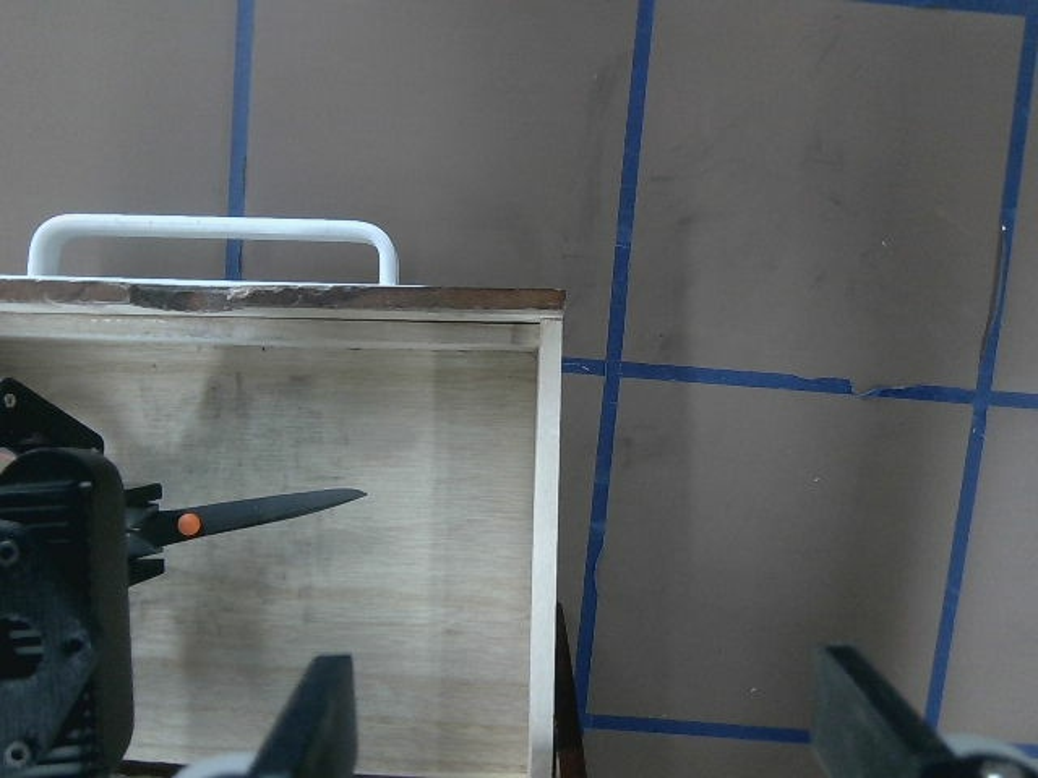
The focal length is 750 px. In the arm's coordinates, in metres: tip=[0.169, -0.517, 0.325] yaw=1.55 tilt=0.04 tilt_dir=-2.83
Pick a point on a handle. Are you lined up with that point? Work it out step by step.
Handle: at (62, 227)
Going straight down, the gripper lands at: (556, 501)
Gap right in the picture: about -0.222 m
Gap up in the picture: about 0.125 m
Picture right, in the arm's axes = (cos(yaw), sin(yaw)) = (cos(1.55), sin(1.55)) = (0.021, 1.000)
Picture up, in the arm's axes = (-sin(yaw), cos(yaw)) = (-1.000, 0.021)
Move = gap right * picture right + gap up * picture up = -0.222 * (0.021, 1.000) + 0.125 * (-1.000, 0.021) = (-0.130, -0.219) m
Goal = tip + move = (0.169, -0.517) + (-0.130, -0.219) = (0.039, -0.736) m
Length of the move = sqrt((-0.130)^2 + (-0.219)^2) = 0.255 m
Lined up (within 0.02 m)? 0.255 >= 0.02, so no
